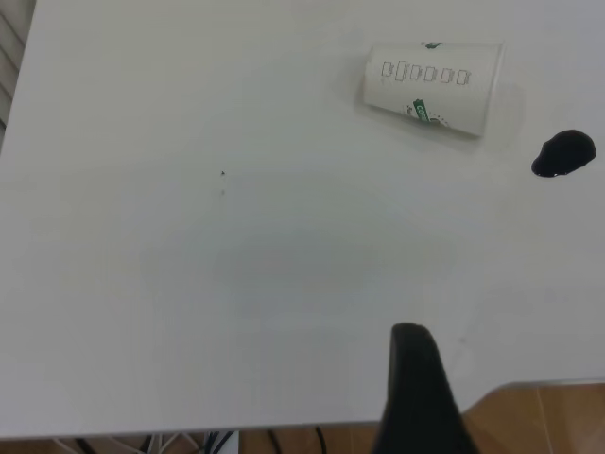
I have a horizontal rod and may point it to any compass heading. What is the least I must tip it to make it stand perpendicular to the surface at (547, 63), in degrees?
90°
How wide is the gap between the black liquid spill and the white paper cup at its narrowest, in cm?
5 cm
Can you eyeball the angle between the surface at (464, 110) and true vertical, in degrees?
7°
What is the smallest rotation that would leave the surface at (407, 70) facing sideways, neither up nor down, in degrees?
38°
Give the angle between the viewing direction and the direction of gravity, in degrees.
27°
